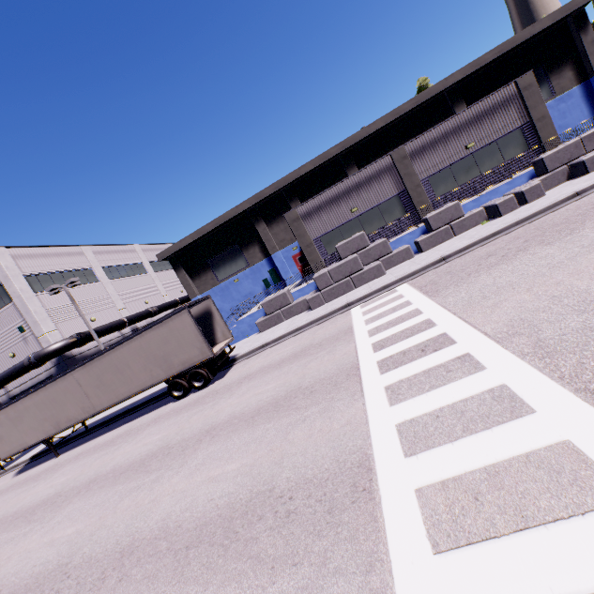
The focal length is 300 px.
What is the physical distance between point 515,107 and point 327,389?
846 inches

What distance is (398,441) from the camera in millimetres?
4805

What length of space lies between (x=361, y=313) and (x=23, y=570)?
12399 millimetres

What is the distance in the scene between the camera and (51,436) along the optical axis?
16.6 m

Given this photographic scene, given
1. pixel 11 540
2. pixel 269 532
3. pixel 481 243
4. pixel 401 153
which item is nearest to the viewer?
pixel 269 532

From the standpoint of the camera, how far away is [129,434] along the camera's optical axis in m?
13.7

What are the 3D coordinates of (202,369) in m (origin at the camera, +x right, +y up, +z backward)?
(-4.65, -3.55, -14.73)

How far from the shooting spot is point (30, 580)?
644 centimetres

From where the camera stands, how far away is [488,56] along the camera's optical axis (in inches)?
947

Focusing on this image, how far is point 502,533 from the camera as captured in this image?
2935 mm

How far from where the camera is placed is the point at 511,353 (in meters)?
5.44

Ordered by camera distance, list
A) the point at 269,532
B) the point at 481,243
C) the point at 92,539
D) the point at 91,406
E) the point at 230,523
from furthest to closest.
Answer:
the point at 91,406
the point at 481,243
the point at 92,539
the point at 230,523
the point at 269,532

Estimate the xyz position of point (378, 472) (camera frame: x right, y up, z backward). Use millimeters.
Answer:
(1204, -2588, -4419)

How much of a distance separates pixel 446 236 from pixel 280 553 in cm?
1781

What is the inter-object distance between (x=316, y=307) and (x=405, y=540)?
15.3 m

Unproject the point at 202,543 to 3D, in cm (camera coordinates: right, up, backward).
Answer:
(-154, -401, -487)

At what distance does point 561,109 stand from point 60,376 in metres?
40.6

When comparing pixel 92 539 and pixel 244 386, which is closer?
pixel 92 539

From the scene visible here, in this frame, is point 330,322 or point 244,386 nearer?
point 244,386

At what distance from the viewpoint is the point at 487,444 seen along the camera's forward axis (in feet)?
12.9

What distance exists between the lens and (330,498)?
441 cm

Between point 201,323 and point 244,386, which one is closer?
point 244,386

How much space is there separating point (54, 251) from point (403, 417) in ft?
110
